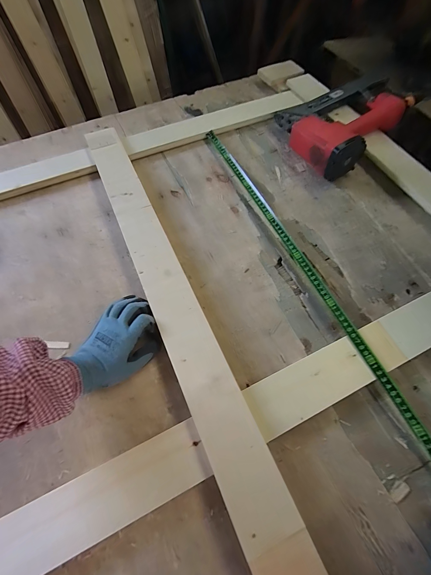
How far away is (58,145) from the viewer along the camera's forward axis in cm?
62.3

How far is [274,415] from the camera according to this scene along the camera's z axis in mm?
340

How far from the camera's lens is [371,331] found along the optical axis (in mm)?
390

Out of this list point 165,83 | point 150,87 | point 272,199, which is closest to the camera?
point 272,199

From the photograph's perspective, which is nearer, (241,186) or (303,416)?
(303,416)

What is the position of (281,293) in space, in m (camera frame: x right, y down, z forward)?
(0.115, 0.010, 0.437)

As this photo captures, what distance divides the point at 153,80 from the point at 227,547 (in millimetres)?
1366

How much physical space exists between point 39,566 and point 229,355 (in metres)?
0.314

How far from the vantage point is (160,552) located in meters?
0.292

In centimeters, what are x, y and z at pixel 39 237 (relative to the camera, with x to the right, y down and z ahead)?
(-34.4, -9.8, 48.8)

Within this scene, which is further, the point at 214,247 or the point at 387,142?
the point at 387,142

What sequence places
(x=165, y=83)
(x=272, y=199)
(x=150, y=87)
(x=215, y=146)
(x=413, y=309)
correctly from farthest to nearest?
(x=165, y=83), (x=150, y=87), (x=215, y=146), (x=272, y=199), (x=413, y=309)

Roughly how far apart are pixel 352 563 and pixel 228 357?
27.2 cm

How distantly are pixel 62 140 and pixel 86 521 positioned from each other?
75.9cm

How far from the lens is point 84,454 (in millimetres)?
334

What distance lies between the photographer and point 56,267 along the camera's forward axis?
1.508 feet

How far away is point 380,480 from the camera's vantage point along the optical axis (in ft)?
1.056

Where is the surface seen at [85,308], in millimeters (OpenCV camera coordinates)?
(-220, 35, 424)

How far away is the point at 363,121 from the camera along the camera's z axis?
0.563 metres

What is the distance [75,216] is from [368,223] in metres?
0.598

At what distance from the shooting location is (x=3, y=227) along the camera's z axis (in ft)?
1.626

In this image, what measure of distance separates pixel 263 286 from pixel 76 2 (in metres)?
1.145

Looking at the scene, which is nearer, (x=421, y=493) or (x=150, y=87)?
(x=421, y=493)
